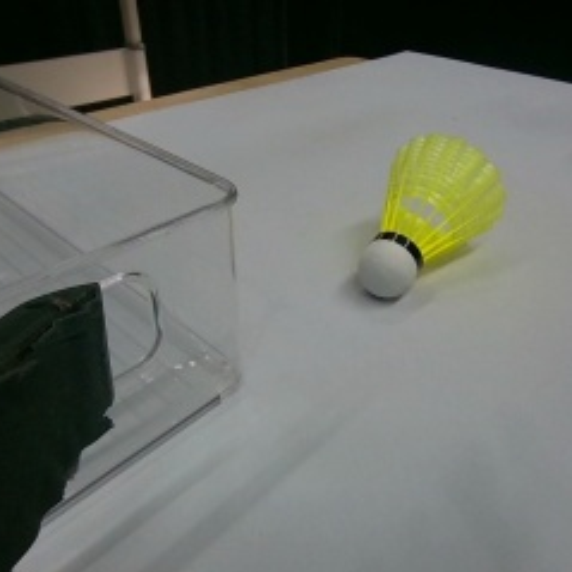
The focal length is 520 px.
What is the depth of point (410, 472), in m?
0.17
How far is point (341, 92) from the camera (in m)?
0.51
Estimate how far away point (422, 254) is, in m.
0.24
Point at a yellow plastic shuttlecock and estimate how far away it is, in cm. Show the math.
Position in the image: (443, 187)
Edges: (391, 176), (448, 252)
Size in pixels = √((448 - 391)² + (252 - 176)²) = 95 px
Physical size ≈ 4.8 cm
Distance = focal length · physical size / size in pixels = 520 · 4.8 / 95 = 26.3 cm
